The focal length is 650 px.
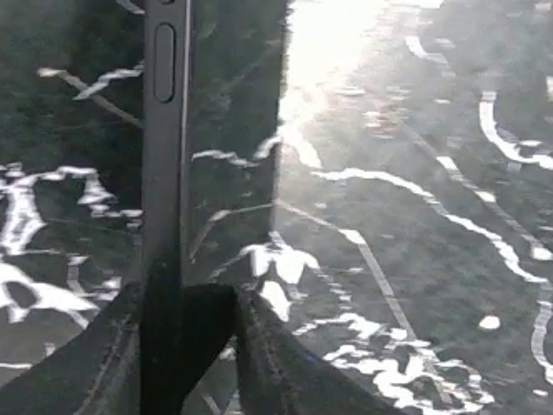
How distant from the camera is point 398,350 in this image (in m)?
0.210

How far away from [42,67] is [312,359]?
9.2 centimetres

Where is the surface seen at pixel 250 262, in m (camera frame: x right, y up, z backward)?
(-0.008, -0.015, -0.183)

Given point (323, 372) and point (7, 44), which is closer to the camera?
point (323, 372)

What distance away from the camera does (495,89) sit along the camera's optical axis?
0.189 meters

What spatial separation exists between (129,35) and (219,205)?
50 mm

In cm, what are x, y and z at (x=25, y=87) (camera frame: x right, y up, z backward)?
(-5.8, 2.8, -14.5)

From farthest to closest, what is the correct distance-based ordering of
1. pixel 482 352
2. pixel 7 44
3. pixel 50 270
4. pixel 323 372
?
1. pixel 482 352
2. pixel 50 270
3. pixel 7 44
4. pixel 323 372

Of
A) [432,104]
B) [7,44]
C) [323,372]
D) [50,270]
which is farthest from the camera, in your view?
[432,104]

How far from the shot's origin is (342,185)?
0.603 feet

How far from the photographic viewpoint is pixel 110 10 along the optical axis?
0.146m

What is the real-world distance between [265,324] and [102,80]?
7.3 cm

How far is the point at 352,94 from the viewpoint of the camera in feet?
0.576

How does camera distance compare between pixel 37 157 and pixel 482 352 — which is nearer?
pixel 37 157

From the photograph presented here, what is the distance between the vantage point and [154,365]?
120 millimetres

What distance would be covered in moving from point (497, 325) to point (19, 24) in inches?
6.70

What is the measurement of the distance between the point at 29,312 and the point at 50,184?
0.118ft

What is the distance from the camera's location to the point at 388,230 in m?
0.194

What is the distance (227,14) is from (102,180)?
51mm

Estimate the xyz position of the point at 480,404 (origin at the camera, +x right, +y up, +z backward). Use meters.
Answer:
(0.069, -0.067, -0.229)

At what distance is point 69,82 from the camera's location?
149mm

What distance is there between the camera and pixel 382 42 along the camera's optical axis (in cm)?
17.3
